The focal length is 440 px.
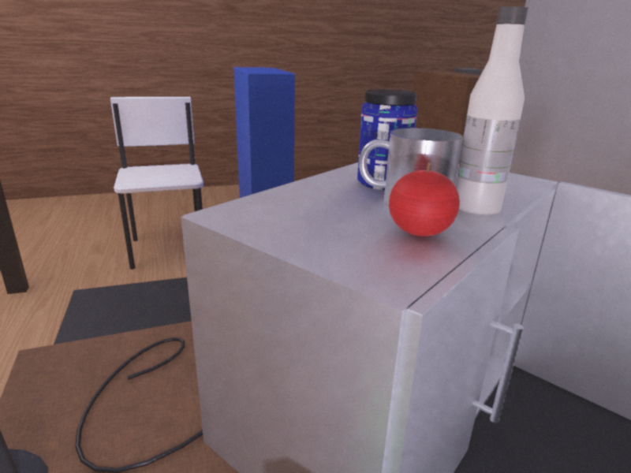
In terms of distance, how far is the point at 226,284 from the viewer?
489mm

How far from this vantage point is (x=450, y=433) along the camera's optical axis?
0.531m

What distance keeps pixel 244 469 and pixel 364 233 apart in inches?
14.53

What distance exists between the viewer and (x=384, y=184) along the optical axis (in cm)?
57.4

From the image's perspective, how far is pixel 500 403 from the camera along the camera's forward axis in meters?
0.552

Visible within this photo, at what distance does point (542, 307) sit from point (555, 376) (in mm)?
130

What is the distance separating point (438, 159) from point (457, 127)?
1855 millimetres

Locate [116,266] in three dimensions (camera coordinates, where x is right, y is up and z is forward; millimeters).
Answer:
(-1089, -166, 2401)

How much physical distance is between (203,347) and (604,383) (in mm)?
648

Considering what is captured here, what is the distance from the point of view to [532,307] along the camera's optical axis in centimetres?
77.2

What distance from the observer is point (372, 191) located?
0.618 m

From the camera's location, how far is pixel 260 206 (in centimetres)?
55.1

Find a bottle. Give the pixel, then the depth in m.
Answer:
[493,119], 0.501 m

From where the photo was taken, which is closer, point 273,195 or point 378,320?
point 378,320

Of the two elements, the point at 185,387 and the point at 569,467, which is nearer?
the point at 569,467

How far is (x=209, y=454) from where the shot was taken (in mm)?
634

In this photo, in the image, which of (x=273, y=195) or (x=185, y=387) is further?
(x=185, y=387)

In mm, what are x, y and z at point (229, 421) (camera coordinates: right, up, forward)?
(-113, -244, 580)
